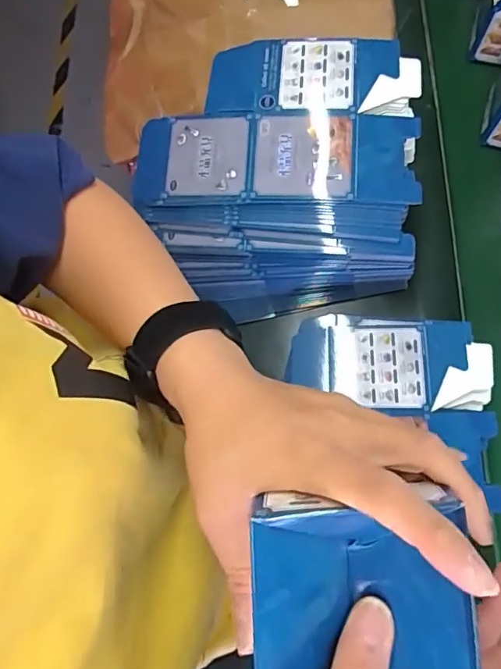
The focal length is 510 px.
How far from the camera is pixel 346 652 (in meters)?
0.210

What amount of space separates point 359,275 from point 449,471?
29.8 cm

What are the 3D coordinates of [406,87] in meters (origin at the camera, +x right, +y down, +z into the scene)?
(0.141, -0.223, 0.406)

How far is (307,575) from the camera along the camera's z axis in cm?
21.6

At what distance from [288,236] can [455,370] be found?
0.643 ft

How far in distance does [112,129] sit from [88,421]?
1.340 feet

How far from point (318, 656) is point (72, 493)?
0.381 feet

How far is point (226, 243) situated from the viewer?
0.449m

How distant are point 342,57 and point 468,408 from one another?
13.33 inches

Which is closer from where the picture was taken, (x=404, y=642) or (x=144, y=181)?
(x=404, y=642)

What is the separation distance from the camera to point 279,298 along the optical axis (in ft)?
1.778

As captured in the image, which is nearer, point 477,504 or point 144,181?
point 477,504

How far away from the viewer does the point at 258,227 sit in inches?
17.24

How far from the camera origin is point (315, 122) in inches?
16.18

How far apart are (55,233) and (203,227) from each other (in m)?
0.175

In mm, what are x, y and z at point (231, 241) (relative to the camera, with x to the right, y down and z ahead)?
(-13, -91, 448)

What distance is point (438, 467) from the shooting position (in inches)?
8.52

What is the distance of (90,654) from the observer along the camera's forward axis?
225 millimetres

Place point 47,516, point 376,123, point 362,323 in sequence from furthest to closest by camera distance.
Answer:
point 362,323
point 376,123
point 47,516

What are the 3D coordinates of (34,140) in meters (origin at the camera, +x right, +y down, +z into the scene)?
(-0.123, -0.117, 0.290)

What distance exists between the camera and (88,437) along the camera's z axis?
228 mm

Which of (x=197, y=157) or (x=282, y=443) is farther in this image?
(x=197, y=157)

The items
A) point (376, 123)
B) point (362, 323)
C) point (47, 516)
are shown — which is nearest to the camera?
point (47, 516)
